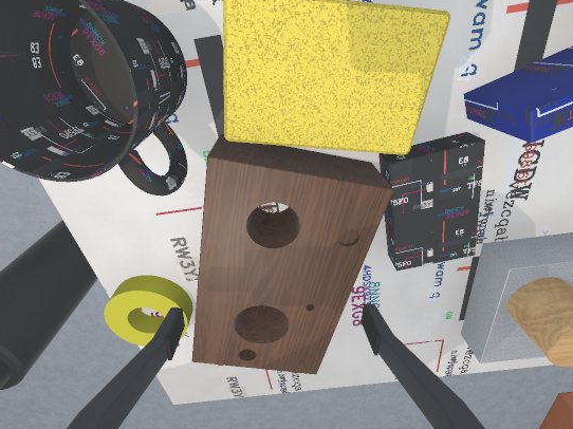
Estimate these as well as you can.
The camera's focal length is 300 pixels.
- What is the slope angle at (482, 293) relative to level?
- 90°
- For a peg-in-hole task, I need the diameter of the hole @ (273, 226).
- 3.2 centimetres
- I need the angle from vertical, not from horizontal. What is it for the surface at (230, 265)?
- 90°
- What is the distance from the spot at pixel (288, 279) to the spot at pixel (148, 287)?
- 12.2 centimetres
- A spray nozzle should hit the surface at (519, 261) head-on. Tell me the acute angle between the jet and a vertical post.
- 90°
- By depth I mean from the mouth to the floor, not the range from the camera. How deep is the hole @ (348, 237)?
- 0.3 centimetres
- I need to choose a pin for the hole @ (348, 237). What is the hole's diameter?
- 1.4 centimetres
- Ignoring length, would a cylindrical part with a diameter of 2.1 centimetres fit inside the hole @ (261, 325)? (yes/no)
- Yes
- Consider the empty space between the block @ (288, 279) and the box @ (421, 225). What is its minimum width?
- 0.5 centimetres
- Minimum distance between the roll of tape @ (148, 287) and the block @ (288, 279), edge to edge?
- 1.0 centimetres
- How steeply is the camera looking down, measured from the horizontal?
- 61°
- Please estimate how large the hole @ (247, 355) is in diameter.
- 1.4 centimetres
